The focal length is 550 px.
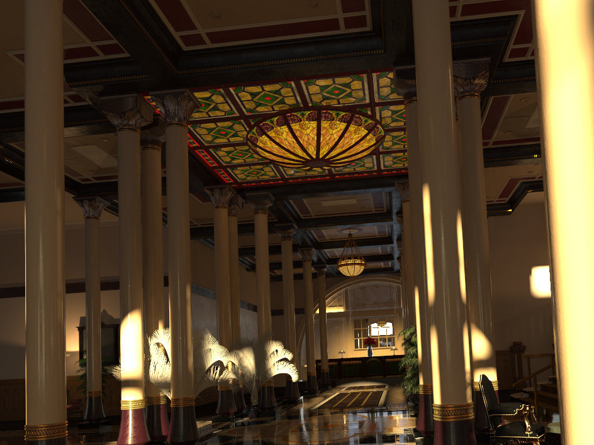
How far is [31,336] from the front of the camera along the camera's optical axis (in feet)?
17.9

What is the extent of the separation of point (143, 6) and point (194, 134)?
4141 mm

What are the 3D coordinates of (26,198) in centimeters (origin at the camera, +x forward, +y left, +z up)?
(582, 266, 21)

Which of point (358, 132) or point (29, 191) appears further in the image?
point (358, 132)

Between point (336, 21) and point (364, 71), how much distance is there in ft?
4.56

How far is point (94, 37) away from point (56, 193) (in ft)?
12.4

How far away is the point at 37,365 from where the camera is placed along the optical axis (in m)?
5.36

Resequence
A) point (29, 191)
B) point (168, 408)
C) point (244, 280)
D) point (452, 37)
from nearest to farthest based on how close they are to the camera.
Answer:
point (29, 191), point (452, 37), point (168, 408), point (244, 280)

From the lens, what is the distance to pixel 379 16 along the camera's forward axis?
26.9ft

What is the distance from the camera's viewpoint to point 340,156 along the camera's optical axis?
12012 mm

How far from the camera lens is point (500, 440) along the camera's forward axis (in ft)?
19.6

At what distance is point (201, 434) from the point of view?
10.8 meters

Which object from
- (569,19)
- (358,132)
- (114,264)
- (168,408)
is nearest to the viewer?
(569,19)

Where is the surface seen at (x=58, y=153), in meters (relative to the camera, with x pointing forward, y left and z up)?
(5.99, 2.39, 0.66)

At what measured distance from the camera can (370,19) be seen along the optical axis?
838 centimetres

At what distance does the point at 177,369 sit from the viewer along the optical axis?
28.2 ft

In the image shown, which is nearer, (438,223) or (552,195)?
(552,195)

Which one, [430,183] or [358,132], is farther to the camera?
[358,132]

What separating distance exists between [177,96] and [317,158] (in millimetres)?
3337

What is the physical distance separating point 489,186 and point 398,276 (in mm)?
14092

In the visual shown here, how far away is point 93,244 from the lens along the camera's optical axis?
48.3ft

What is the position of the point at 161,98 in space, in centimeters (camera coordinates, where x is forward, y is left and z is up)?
(963, 219, 194)

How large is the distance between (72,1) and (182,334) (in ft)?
15.6
